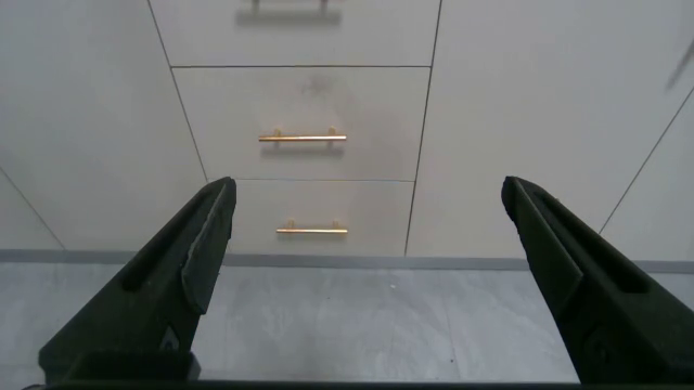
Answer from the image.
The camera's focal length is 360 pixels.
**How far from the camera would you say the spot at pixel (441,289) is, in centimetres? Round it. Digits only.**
87

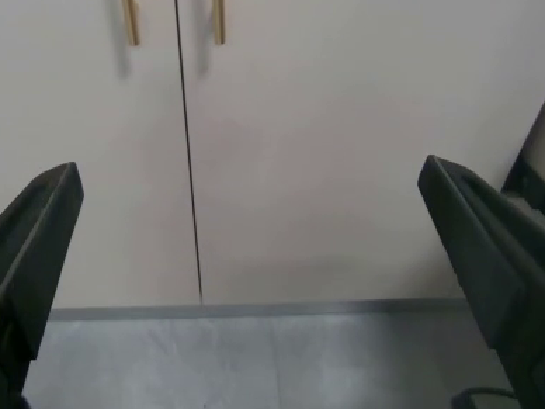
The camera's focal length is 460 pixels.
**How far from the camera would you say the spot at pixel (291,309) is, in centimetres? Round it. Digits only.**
90

